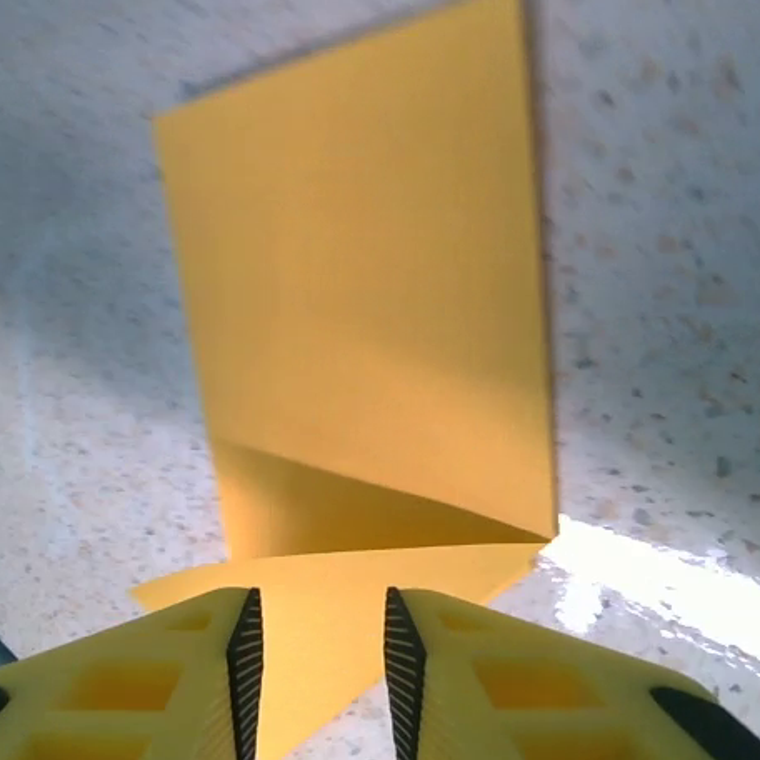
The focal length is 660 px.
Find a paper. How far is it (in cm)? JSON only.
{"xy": [350, 187], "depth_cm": 14.0}
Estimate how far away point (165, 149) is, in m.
0.180
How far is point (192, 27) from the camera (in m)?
0.164
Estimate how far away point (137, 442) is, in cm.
22.2
